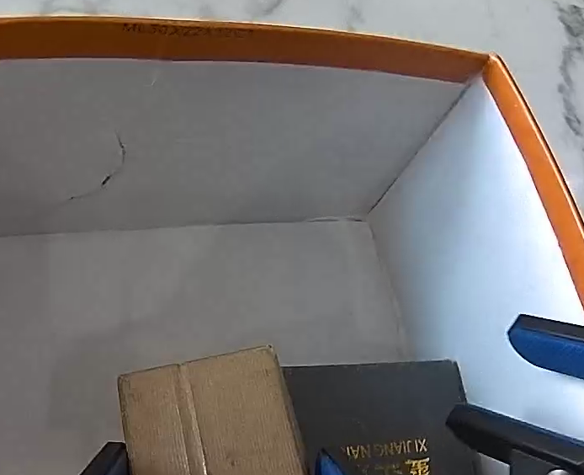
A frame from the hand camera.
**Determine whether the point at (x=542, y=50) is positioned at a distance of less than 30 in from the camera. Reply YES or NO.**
YES

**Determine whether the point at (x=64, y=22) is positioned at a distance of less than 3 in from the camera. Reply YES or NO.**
NO

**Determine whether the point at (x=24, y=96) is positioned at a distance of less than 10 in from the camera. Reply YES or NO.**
YES

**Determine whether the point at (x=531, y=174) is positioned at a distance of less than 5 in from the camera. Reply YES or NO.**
NO

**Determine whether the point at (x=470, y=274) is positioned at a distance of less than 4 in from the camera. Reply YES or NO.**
NO

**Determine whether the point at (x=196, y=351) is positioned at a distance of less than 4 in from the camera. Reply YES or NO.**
NO

